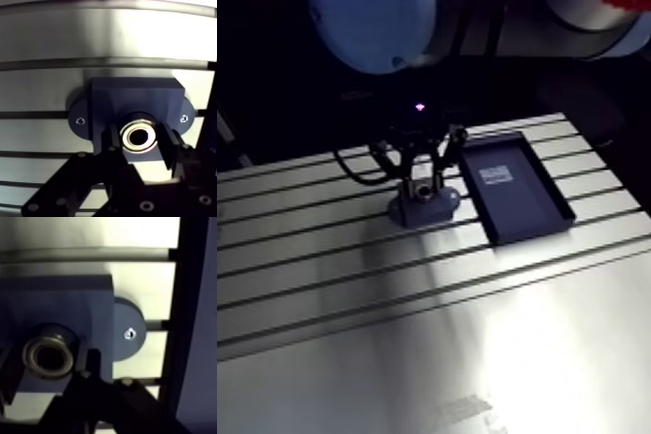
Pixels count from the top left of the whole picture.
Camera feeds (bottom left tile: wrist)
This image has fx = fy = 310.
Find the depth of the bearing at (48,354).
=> Around 17.8 cm
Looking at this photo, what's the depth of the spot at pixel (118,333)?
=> Around 19.7 cm
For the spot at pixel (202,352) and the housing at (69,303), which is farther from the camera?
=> The spot at pixel (202,352)
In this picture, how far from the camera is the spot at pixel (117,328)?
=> Around 19.6 cm
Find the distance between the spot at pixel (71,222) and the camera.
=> Around 17.1 cm
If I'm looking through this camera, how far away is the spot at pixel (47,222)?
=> Around 17.0 cm
